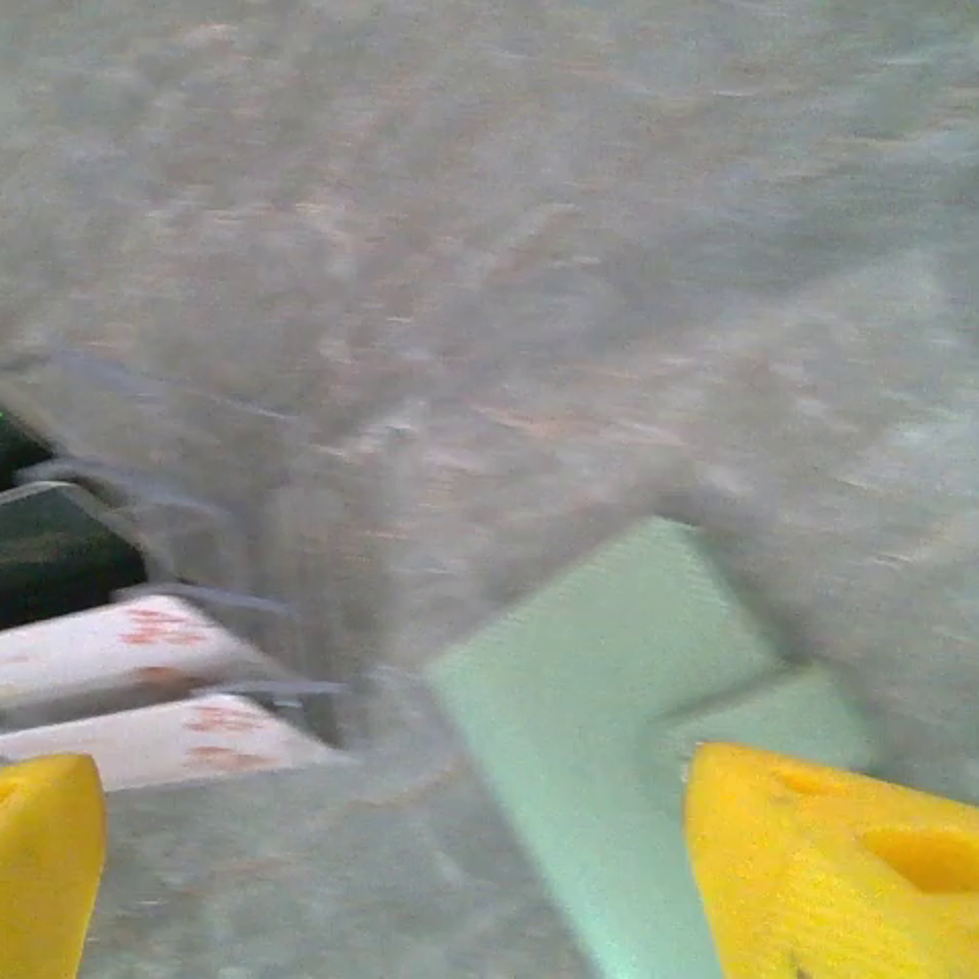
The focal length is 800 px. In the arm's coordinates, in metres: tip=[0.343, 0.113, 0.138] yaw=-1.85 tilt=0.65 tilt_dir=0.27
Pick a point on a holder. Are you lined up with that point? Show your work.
Holder: pixel (623, 714)
Where the gripper would land if lowered straight down: (557, 659)
Offset right in the image ≈ 0.015 m
Offset up in the image ≈ -0.013 m
Image right, in the arm's axes = (cos(yaw), sin(yaw)) = (cos(-1.85), sin(-1.85)) = (-0.276, -0.961)
Image up, in the arm's axes = (-sin(yaw), cos(yaw)) = (0.961, -0.276)
Move = offset right * image right + offset up * image up = 0.015 * (-0.276, -0.961) + (-0.013) * (0.961, -0.276) = (-0.017, -0.011) m
New position = tip + move = (0.343, 0.113) + (-0.017, -0.011) = (0.326, 0.102) m
Distance to move = sqrt((-0.017)^2 + (-0.011)^2) = 0.02025 m
Lined up (within 0.02 m)? 0.02025 >= 0.02, so no
